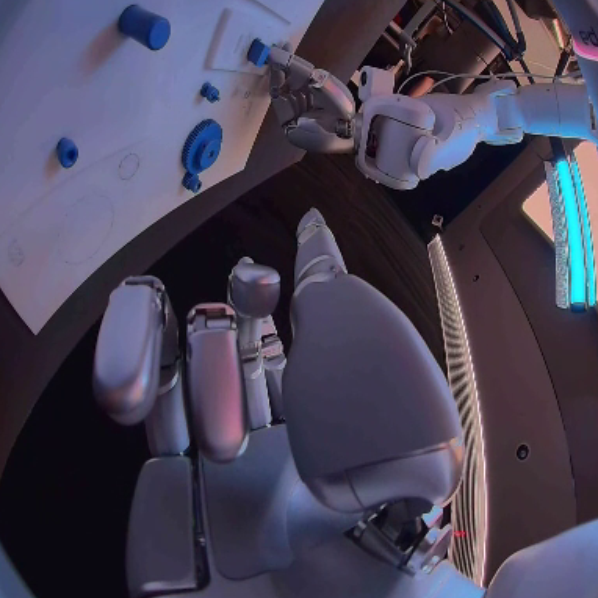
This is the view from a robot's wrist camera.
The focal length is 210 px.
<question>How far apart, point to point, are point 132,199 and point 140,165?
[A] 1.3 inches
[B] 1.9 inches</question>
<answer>A</answer>
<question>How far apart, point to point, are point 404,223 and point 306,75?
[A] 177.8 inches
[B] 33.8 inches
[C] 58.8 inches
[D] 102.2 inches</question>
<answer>D</answer>
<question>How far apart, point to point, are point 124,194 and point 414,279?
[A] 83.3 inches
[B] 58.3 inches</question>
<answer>A</answer>
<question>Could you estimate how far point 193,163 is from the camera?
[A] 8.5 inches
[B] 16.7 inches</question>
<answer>A</answer>
